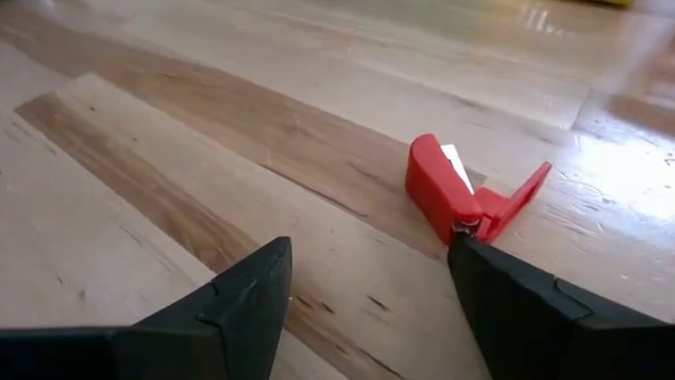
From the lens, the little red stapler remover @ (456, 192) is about 100 mm away.
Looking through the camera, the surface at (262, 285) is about 77 mm away.
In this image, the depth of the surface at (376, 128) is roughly 142 mm.
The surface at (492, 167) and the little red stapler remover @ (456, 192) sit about 35 mm from each other.
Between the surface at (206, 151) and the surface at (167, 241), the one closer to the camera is the surface at (167, 241).
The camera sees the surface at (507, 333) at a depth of 76 mm.
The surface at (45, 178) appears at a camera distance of 133 mm.
